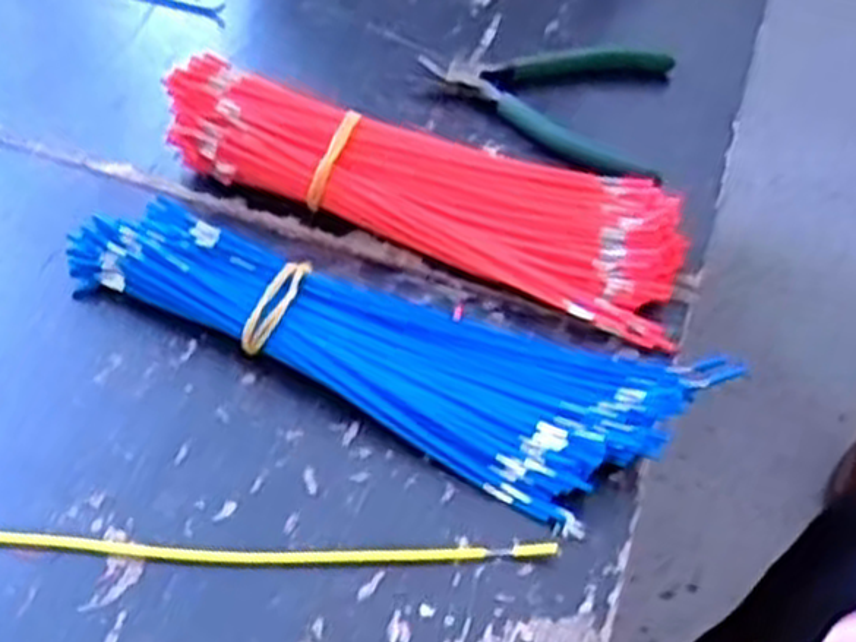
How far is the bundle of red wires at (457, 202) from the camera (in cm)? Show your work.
Edges: (163, 76), (676, 281)
True size: about 26.2 cm
Size in the image = sqrt((676 - 163)^2 + (281 - 76)^2) = 552 px
Focal length: about 1130 px
Depth = focal length * true size / size in the image = 1130 * 26.2 / 552 = 53.6 cm
